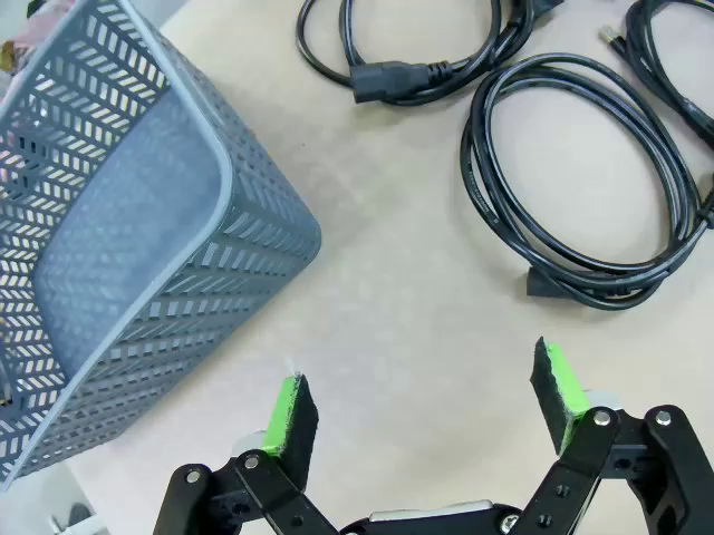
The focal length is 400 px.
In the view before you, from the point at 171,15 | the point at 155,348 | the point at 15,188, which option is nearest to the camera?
the point at 155,348

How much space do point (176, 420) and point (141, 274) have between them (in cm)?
11.8

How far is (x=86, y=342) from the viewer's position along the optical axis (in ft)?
0.99

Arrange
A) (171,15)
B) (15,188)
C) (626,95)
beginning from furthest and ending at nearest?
1. (171,15)
2. (15,188)
3. (626,95)

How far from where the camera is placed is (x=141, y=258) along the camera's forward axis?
28.9cm

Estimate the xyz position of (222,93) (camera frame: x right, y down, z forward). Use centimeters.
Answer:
(-10.7, -14.2, 28.4)

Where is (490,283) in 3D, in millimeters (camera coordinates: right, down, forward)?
(77, 6, 229)

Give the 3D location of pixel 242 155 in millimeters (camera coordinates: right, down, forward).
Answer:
(-53, -54, 173)

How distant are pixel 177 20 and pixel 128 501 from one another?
455 mm

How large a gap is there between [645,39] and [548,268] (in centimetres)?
18.4

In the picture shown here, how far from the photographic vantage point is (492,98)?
21.8 cm

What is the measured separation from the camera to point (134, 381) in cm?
20.7

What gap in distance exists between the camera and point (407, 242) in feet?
0.80

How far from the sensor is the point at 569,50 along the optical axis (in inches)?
8.70

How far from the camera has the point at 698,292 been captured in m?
0.19

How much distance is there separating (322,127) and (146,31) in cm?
13.5

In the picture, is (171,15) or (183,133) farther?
(171,15)

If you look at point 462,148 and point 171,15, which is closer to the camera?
point 462,148

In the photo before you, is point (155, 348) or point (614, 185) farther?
point (614, 185)

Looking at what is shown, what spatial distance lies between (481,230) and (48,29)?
75.5 cm

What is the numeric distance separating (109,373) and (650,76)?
1.194ft

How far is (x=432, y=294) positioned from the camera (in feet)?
0.78

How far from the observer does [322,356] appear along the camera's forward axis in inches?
9.91
